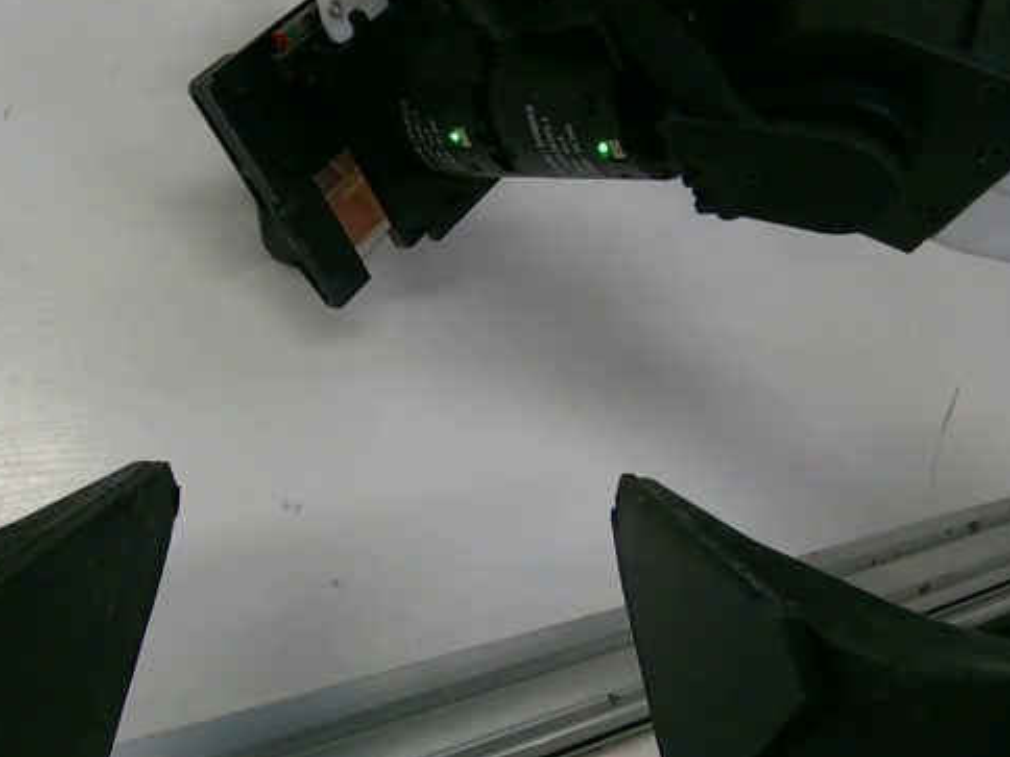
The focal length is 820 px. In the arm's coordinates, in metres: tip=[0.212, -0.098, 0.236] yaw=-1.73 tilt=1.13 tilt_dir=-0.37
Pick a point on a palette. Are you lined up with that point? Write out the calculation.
Palette: at (349, 201)
Spot straight below the gripper: (191, 527)
Offset right in the picture ≈ 0.036 m
Offset up in the picture ≈ 0.120 m
Picture right, in the arm's axes = (cos(yaw), sin(yaw)) = (cos(-1.73), sin(-1.73)) = (-0.159, -0.987)
Picture up, in the arm's axes = (-sin(yaw), cos(yaw)) = (0.987, -0.159)
Move = offset right × picture right + offset up × picture up = 0.036 × (-0.159, -0.987) + 0.120 × (0.987, -0.159) = (0.113, -0.055) m
Target = tip + move = (0.212, -0.098) + (0.113, -0.055) = (0.325, -0.153) m
Distance to move = √(0.113² + (-0.055)²) = 0.126 m
Lined up (within 0.02 m)? 0.126 ≥ 0.02, so no
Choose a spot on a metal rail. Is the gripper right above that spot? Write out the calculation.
Metal rail: at (445, 720)
Spot straight below the gripper: (191, 527)
Offset right in the picture ≈ 0.126 m
Offset up in the picture ≈ -0.088 m
Picture right, in the arm's axes = (cos(yaw), sin(yaw)) = (cos(-1.73), sin(-1.73)) = (-0.159, -0.987)
Picture up, in the arm's axes = (-sin(yaw), cos(yaw)) = (0.987, -0.159)
Move = offset right × picture right + offset up × picture up = 0.126 × (-0.159, -0.987) + (-0.088) × (0.987, -0.159) = (-0.107, -0.110) m
Target = tip + move = (0.212, -0.098) + (-0.107, -0.110) = (0.105, -0.208) m
Distance to move = √((-0.107)² + (-0.110)²) = 0.153 m
Lined up (within 0.02 m)? 0.153 ≥ 0.02, so no
